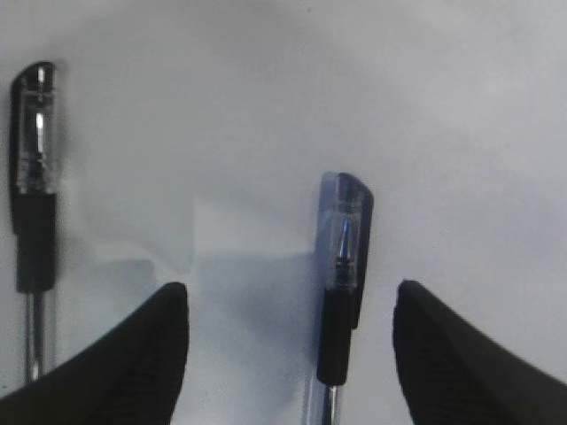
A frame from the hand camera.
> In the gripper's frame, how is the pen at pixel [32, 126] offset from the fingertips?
7.5 cm left, then 4.7 cm up, then 2.3 cm forward.
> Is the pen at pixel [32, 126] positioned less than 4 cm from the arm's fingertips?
No.
